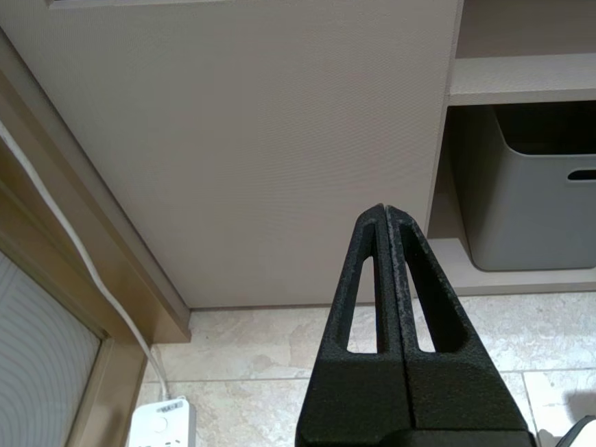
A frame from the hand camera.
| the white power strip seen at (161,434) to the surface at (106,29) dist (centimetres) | 56.4 |
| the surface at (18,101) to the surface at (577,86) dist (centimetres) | 56.4 |
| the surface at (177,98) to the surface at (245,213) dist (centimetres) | 18.8 |
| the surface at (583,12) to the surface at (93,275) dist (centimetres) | 69.8 |
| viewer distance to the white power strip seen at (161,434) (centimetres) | 69.4 |
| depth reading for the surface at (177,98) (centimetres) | 47.6 |
